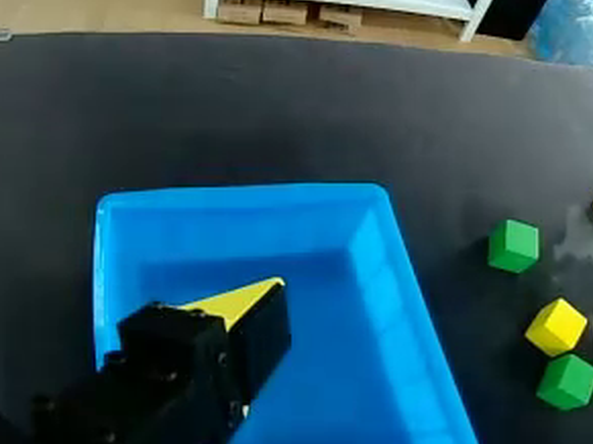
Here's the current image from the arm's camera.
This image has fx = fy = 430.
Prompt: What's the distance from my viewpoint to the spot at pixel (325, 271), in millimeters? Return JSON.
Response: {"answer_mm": 296}

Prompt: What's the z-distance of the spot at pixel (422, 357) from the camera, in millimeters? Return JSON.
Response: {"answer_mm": 217}

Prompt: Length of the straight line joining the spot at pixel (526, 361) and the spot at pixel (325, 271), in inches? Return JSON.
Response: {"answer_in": 6.4}

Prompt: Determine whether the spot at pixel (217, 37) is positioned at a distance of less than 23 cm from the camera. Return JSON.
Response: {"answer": false}

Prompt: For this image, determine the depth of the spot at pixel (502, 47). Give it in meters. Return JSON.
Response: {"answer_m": 1.656}

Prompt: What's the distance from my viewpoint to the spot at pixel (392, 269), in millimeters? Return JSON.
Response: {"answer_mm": 241}

